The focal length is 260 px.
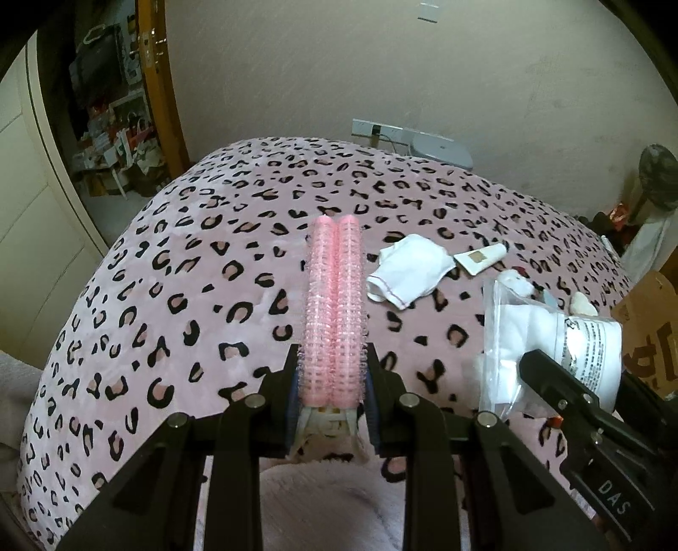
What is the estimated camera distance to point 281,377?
9.3cm

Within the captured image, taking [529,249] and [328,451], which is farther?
[529,249]

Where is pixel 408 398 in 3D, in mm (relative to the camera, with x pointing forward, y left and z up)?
(77, -25, -37)

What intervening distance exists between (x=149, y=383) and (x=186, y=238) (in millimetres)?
228

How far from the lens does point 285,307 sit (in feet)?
1.012

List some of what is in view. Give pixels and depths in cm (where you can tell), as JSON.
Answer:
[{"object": "leopard-print blanket", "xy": [191, 276], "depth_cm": 32.5}, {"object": "cardboard box", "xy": [648, 331]}]

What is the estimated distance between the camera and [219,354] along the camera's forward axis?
27.0cm

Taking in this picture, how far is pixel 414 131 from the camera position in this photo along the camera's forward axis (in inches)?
41.69

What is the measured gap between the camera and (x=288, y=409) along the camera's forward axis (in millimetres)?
77

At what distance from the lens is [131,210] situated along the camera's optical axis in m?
1.330

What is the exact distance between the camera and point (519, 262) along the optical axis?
1.249 ft

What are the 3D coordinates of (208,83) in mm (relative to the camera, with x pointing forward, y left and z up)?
(1044, 711, 1155)

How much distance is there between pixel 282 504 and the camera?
6.50 inches

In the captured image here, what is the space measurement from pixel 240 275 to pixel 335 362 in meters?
0.270

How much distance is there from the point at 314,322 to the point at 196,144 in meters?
1.852

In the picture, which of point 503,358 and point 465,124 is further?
point 465,124

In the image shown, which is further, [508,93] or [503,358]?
[508,93]

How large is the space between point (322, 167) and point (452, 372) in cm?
47.9
